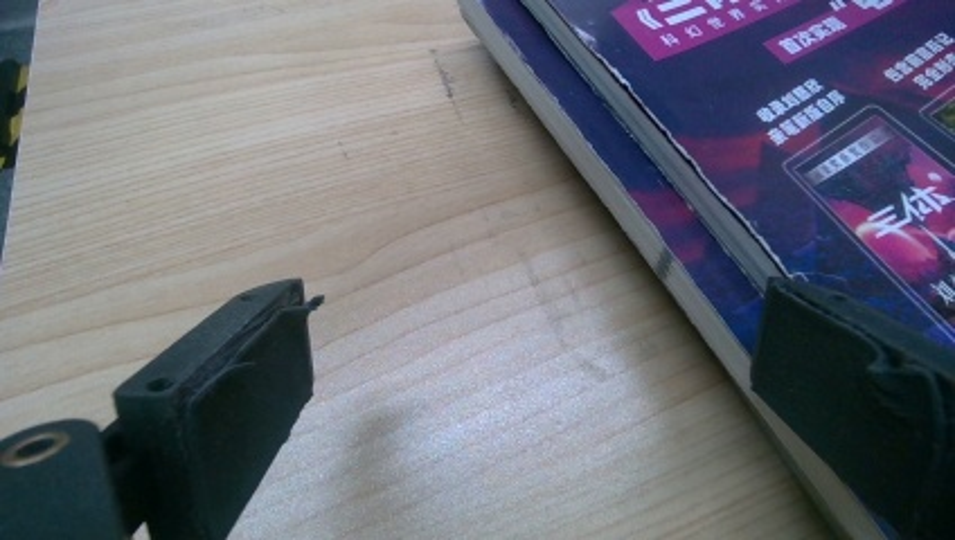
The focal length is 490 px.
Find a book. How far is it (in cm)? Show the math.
Location: (717, 298)
Endpoints: (661, 277), (714, 239)
Size in the image = sqrt((714 - 661)**2 + (277 - 239)**2) = 65 px
True size ~ 1.5 cm
Depth = focal length * true size / size in the image = 490 * 1.5 / 65 = 11.3 cm
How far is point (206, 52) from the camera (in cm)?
19.5
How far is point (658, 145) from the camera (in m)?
0.124
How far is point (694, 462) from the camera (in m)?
0.117
